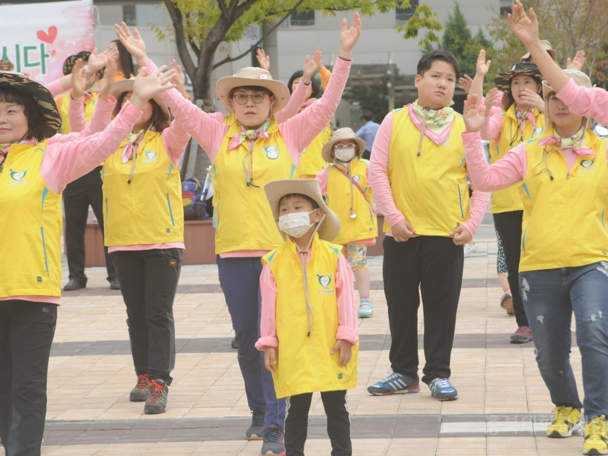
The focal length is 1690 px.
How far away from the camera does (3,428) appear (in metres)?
8.80

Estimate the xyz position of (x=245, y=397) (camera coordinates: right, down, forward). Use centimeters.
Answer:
(-40, 114, 1143)

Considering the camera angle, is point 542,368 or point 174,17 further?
point 174,17

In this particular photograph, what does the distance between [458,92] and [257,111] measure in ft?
171

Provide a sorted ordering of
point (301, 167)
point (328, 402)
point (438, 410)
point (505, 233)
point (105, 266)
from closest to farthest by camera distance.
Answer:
1. point (328, 402)
2. point (438, 410)
3. point (505, 233)
4. point (301, 167)
5. point (105, 266)

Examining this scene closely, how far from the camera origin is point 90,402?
38.0ft

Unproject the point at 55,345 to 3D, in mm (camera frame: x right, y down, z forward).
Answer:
(-2187, 1035, 14894)

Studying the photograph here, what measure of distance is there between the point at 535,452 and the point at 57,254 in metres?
2.71

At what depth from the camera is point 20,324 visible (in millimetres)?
8278

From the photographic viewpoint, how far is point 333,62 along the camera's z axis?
60.0 metres

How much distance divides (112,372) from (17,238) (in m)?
5.03

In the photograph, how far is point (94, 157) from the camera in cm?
832

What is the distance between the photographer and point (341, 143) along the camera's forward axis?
663 inches

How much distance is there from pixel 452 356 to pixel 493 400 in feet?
7.55

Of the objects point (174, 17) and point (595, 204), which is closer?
point (595, 204)

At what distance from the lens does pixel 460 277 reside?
37.4 ft

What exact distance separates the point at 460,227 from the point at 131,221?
216 cm

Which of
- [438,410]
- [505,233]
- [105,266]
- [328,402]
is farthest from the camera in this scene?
[105,266]

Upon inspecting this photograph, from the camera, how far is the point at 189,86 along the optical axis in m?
44.3

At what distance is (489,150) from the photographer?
14164mm

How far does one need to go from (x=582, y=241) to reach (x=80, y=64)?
3583 millimetres

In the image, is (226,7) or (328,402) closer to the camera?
(328,402)

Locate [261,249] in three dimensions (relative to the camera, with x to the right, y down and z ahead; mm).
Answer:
(-243, 123, 9593)
